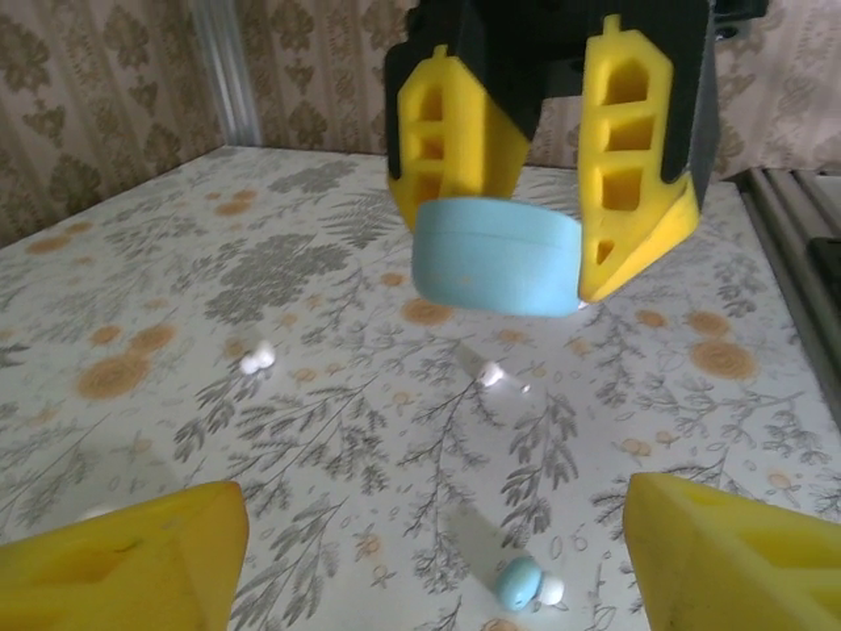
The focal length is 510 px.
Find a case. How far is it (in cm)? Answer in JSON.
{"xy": [498, 257], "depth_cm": 11.4}
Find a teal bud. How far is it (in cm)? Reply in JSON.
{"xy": [523, 581], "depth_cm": 20.3}
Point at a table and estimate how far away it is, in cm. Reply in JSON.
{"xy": [157, 304], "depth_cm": 41.1}
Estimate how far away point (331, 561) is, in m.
0.23
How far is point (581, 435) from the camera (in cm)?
28.2
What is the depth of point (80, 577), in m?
0.07
